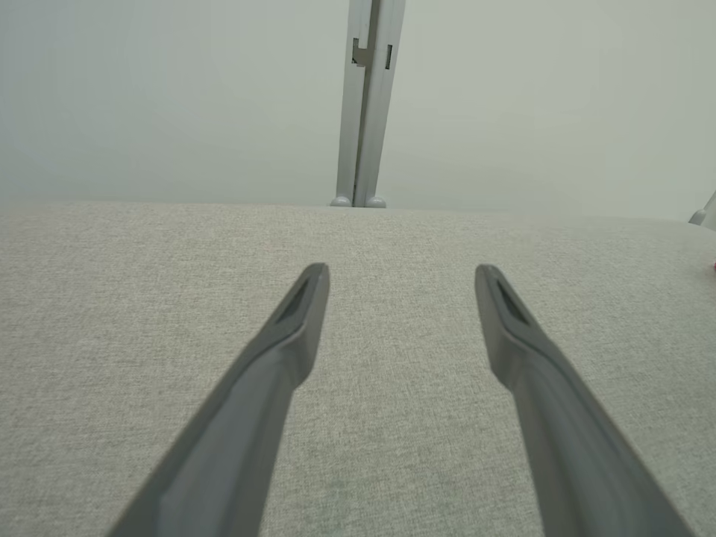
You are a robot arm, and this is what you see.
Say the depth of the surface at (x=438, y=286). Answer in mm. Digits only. 278
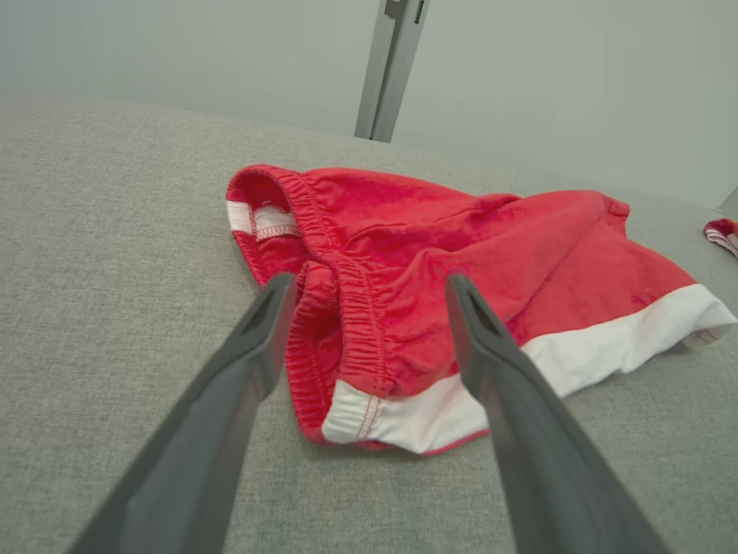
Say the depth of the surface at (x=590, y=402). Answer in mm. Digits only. 208
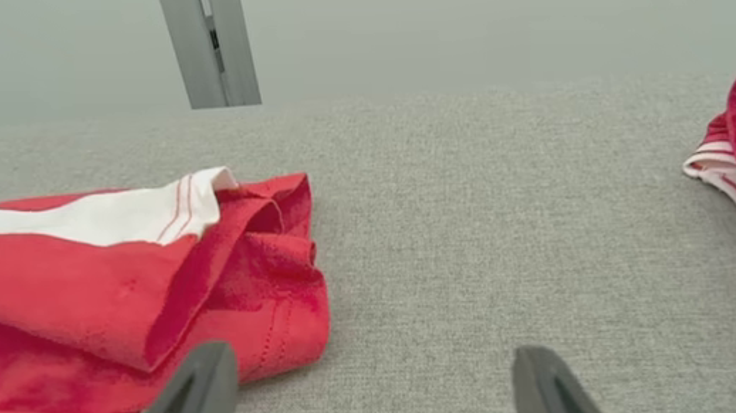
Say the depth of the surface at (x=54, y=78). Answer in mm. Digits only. 749
